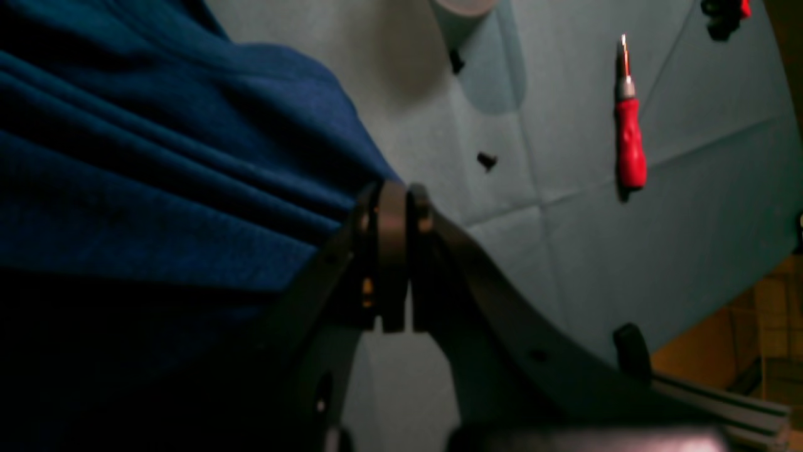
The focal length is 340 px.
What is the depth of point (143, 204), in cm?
15.2
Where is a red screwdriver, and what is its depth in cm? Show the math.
Position in the image: (630, 142)
Endpoints: (628, 51), (632, 189)
Size in the image = sqrt((632 - 628)^2 + (189 - 51)^2) = 138 px
Real size ≈ 13.4 cm
Depth = focal length * real size / size in the image = 340 * 13.4 / 138 = 33.0 cm
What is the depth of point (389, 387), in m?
0.220
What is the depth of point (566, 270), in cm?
28.9
